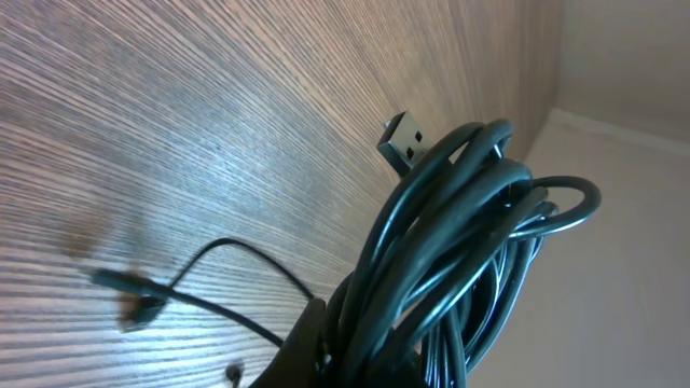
Prompt: Depth estimate for pixel (x=603, y=292), please. Tell me briefly.
Response: Approximately 26.0 inches.

Prompt: Depth estimate for pixel (x=620, y=212), please. Tell me briefly.
Response: Approximately 27.0 inches.

Prompt: Depth estimate for pixel (x=343, y=40), please. Tell me briefly.
Response: Approximately 8.9 inches.

Prompt: Depth estimate for pixel (x=330, y=244), please. Tell me briefly.
Response: Approximately 12.5 inches.

Prompt: Depth estimate for pixel (x=505, y=307), please. Tell me briefly.
Response: Approximately 4.6 inches.

